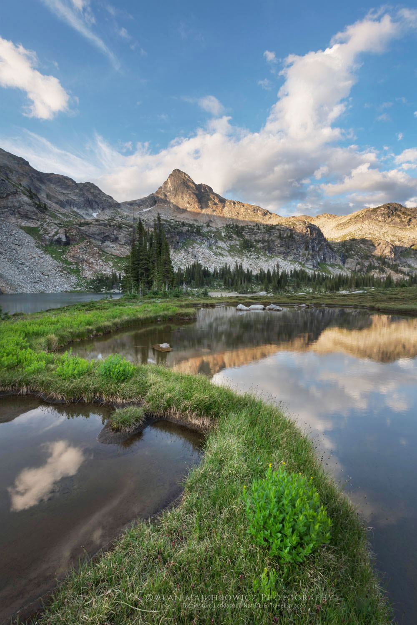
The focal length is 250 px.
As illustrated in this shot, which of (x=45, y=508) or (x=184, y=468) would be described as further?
(x=184, y=468)

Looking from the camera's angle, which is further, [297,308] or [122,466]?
[297,308]

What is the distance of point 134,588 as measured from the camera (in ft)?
11.3

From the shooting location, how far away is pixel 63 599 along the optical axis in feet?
11.6

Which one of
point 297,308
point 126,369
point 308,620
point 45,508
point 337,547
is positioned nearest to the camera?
point 308,620

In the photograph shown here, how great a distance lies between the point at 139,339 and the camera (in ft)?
84.6

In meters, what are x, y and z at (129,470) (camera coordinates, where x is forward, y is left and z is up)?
(6.77, 2.13, -4.22)

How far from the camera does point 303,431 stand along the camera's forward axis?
941 centimetres

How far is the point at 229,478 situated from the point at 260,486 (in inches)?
56.2

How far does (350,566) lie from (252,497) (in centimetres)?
172

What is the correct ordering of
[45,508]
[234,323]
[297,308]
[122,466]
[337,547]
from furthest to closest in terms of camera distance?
[297,308], [234,323], [122,466], [45,508], [337,547]

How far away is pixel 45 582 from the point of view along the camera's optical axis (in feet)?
13.1

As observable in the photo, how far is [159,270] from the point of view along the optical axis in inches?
2835

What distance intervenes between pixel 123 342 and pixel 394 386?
69.1 feet

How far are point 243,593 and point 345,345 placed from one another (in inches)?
1018

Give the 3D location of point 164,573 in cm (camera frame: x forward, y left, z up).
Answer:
(356, 62, -367)

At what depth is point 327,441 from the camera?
902 cm

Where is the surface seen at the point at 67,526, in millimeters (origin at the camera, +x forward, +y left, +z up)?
(5027, 2796, -4254)

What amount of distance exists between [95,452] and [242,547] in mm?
5368

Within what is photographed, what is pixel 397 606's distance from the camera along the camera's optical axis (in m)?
4.05

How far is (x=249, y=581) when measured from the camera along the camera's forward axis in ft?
11.3

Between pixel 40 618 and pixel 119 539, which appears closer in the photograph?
pixel 40 618

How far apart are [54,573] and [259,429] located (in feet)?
18.6
